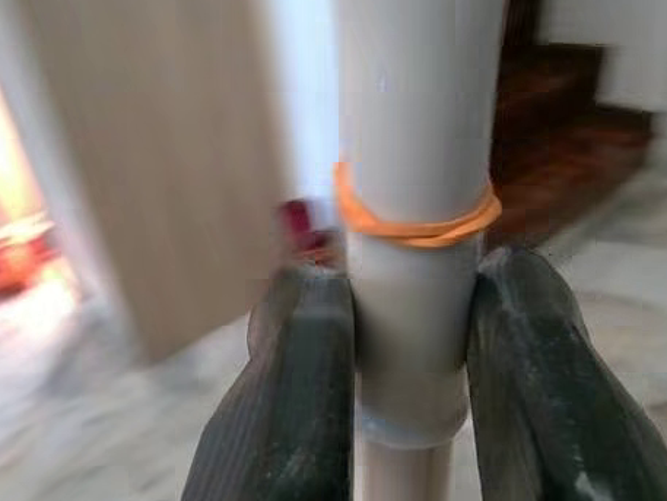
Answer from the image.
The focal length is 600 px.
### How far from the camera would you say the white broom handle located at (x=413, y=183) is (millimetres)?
75

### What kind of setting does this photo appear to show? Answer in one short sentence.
It appears to be indoors, with a pale, marbled-looking floor.

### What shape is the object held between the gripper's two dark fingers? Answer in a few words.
A long, upright cylinder

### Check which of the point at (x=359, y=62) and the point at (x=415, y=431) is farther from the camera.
point at (x=415, y=431)

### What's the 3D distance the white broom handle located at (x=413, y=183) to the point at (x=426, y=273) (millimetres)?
14

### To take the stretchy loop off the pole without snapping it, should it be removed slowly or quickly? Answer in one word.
Slowly

